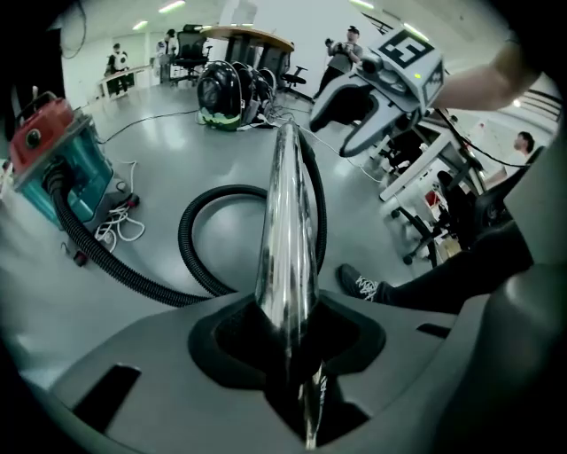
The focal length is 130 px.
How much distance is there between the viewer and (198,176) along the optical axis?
505 millimetres

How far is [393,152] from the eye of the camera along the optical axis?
1.63 metres

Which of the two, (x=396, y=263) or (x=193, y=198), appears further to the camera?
(x=396, y=263)

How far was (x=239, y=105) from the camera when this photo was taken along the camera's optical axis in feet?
1.97

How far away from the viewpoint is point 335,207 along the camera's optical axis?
2.217ft

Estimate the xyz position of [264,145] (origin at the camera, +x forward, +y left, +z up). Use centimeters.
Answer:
(77.9, 11.8, 50.1)

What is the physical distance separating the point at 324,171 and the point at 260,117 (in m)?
0.63

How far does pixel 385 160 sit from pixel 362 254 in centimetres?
205.7

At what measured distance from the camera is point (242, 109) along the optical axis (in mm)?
689

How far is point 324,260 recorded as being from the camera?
0.49m

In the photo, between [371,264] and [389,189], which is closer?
[371,264]

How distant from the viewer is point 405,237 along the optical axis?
823 mm

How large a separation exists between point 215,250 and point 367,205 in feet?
3.01

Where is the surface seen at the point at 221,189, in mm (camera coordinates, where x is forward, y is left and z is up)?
(435, 216, 122)

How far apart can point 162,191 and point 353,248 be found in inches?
33.62

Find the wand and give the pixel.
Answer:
(286, 238)

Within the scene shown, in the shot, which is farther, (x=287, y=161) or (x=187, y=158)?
(x=187, y=158)

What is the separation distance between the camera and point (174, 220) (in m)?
0.39
